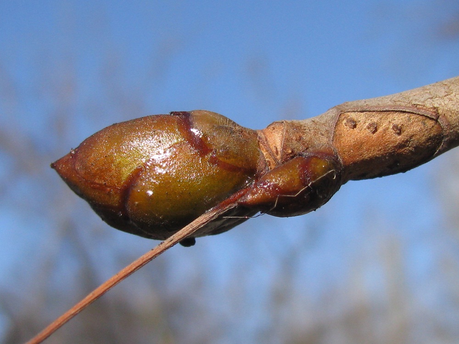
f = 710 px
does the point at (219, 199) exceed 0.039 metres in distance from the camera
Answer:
Yes
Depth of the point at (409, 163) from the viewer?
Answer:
0.081 metres
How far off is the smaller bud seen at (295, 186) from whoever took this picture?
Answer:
0.073 metres
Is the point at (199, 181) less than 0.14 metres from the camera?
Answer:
Yes
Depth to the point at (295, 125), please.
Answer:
0.082 metres
